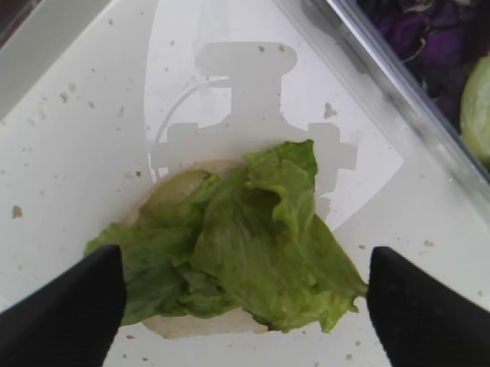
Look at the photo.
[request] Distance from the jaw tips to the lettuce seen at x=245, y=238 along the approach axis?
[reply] 2.0 centimeters in the pointing direction.
